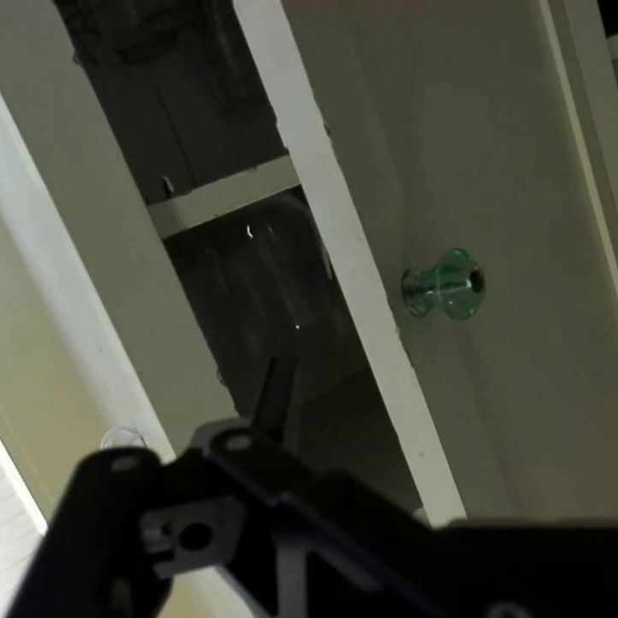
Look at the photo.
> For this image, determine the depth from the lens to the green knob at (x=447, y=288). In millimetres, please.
249 mm
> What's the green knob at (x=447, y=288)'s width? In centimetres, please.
3.3 cm
